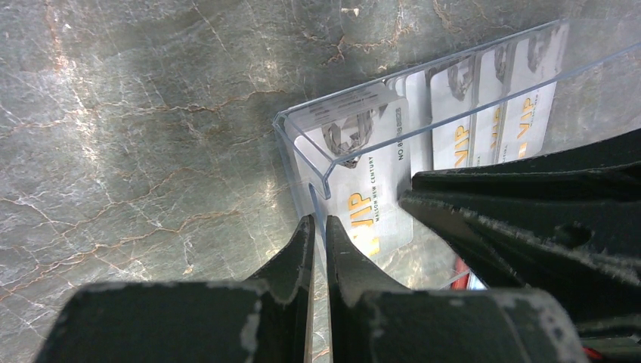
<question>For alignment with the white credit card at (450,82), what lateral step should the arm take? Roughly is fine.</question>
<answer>right 3 in</answer>
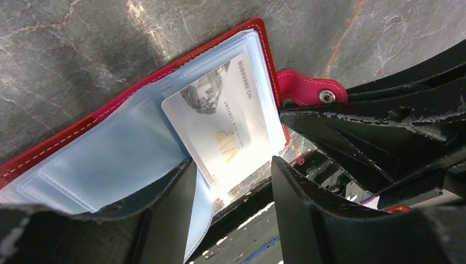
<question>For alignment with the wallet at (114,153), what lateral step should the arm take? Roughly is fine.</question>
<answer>left 2 in</answer>
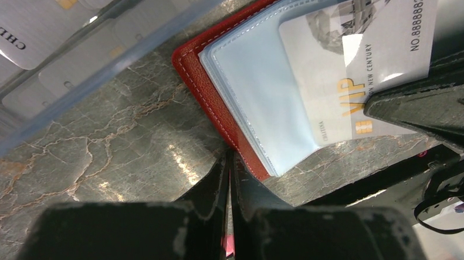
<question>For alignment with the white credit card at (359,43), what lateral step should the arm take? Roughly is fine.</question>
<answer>right 2 in</answer>
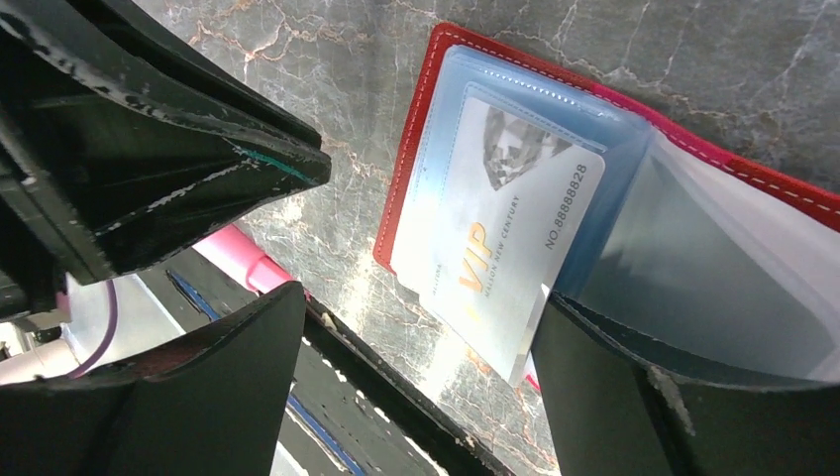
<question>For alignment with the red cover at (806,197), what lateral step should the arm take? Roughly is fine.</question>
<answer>right 4 in</answer>
